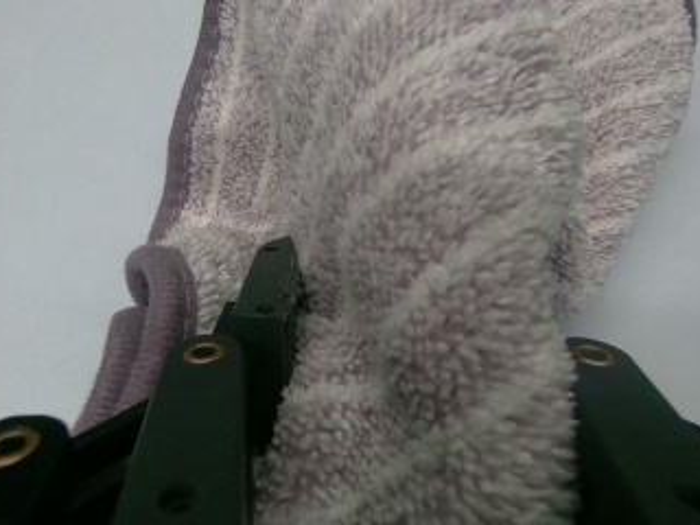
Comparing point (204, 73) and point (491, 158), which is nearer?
point (491, 158)

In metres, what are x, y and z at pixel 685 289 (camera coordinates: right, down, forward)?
(0.089, 0.007, 0.129)

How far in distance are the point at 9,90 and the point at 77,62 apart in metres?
0.028

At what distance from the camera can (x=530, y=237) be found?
0.204ft

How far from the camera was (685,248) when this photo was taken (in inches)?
5.33

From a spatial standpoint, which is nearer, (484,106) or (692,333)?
(484,106)

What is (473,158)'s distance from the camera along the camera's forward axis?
63mm

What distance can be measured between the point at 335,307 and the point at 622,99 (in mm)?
82

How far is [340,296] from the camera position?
86 millimetres

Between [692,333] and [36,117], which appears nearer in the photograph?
[692,333]

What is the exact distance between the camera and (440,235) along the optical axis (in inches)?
2.55

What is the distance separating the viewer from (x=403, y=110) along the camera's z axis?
6.9cm

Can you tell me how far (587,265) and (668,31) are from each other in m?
0.057

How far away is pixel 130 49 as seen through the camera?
191mm

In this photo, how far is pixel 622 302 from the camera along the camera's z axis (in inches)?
4.99

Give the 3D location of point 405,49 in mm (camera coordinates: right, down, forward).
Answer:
(8, -31, 69)

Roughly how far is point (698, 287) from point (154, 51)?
20.6cm

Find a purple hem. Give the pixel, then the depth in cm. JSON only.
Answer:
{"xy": [156, 287], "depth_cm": 9.4}
